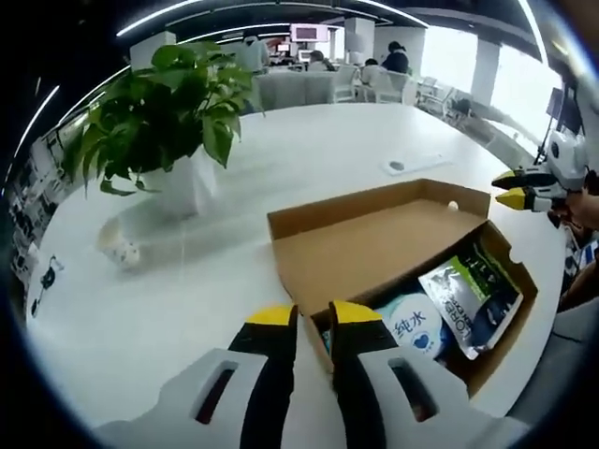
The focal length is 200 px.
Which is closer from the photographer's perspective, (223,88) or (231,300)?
(231,300)

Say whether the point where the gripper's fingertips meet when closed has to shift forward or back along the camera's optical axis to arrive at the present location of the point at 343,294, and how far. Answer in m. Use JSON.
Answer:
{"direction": "forward", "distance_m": 0.033}

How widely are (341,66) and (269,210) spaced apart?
8.738 ft

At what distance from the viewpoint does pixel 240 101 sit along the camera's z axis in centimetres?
31.9

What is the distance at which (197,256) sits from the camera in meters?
0.28

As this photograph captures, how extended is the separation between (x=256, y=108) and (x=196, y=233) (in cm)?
27.7

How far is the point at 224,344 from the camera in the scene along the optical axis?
0.19 metres

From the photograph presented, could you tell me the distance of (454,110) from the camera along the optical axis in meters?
3.00

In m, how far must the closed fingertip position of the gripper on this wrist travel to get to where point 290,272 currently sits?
0.08

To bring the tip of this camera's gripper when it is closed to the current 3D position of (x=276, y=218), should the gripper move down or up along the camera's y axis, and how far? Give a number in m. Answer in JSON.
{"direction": "up", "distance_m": 0.048}

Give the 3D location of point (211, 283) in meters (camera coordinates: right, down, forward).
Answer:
(-0.139, 0.096, 0.250)

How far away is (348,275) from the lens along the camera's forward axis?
0.18 metres

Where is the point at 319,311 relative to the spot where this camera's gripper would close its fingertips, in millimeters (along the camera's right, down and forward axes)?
(12, 24, 19)

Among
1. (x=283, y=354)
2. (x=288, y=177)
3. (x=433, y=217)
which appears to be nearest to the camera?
(x=283, y=354)

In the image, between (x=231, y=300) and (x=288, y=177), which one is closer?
(x=231, y=300)

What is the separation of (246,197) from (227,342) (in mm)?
265

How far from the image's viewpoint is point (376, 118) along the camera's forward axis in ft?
2.35

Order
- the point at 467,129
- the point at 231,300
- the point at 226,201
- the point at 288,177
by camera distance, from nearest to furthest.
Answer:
1. the point at 231,300
2. the point at 226,201
3. the point at 288,177
4. the point at 467,129

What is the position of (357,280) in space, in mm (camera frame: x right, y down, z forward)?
(45, 58, 172)

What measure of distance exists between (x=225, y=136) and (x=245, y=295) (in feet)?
0.68

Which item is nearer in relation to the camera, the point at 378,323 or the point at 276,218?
the point at 378,323

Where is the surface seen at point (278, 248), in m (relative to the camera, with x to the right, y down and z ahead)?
(-0.038, 0.041, 0.255)

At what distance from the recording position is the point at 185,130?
0.751 ft

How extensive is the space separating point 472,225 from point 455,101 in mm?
4788

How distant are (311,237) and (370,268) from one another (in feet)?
0.36

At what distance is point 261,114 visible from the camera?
0.76m

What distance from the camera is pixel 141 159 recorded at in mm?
201
